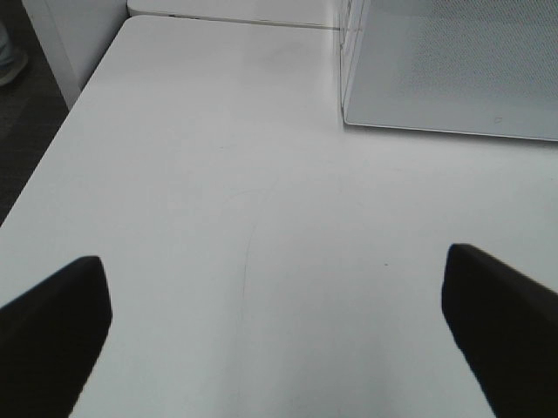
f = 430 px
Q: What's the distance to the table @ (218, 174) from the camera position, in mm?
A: 489 mm, roughly.
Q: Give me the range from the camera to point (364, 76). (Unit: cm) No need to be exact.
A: It's about 47 cm away.
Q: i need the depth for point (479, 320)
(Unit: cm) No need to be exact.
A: Roughly 10 cm from the viewpoint.
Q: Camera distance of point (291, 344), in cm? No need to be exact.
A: 36 cm from the camera.
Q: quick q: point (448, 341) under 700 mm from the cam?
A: yes
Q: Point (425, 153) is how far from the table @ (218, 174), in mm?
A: It's about 251 mm.
